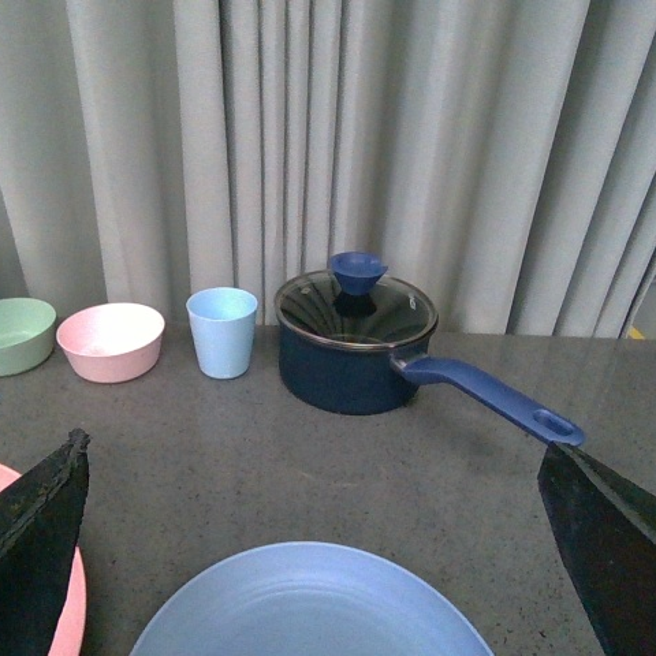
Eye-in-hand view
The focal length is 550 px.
Operator: How far in the gripper's pointing direction does the light blue plate at (306, 602) lie beyond the fingertips?
A. 14.8 cm
B. 23.6 cm
Robot: A
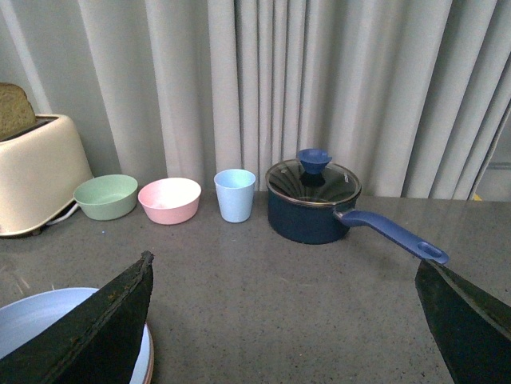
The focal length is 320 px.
Operator: How far in the gripper's pointing direction does the thin pink plate at (148, 362) lie beyond the fingertips?
A. 24.5 cm
B. 5.7 cm
C. 2.8 cm
D. 11.9 cm
Robot: D
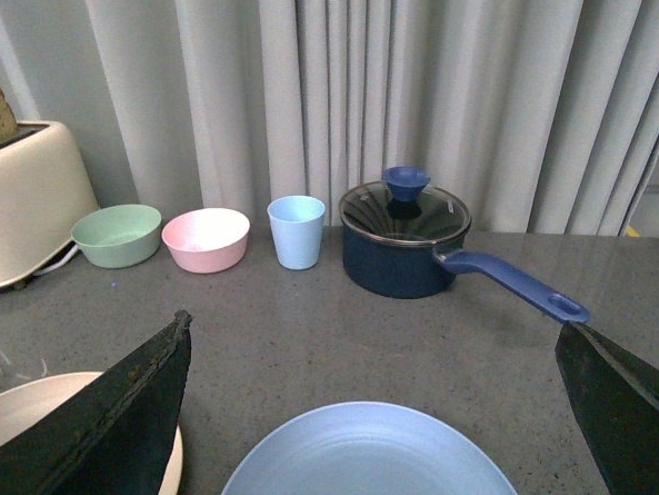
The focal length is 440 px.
Operator: How far in the gripper's pointing direction does the light blue plate at (367, 451) lie beyond the fingertips?
A. 6.4 cm
B. 22.8 cm
C. 14.9 cm
D. 9.8 cm
Robot: C
